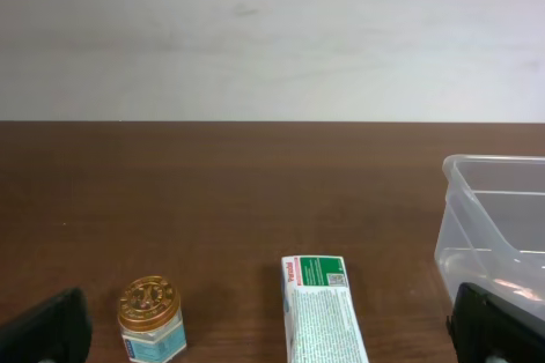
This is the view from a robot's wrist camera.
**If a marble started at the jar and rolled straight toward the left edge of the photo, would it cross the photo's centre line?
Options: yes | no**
no

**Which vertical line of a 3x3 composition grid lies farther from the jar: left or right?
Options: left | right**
right

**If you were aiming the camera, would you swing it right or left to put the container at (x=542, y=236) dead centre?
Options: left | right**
right

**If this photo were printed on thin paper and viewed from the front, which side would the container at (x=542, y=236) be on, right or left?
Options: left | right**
right

